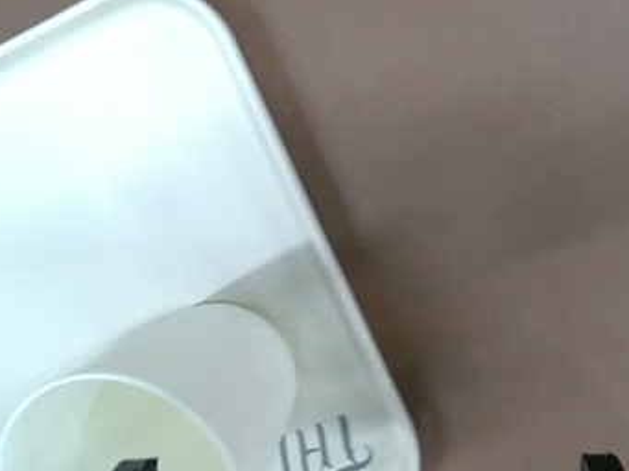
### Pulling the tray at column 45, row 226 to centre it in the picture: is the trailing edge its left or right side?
left

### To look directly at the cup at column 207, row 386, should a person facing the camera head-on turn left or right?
right

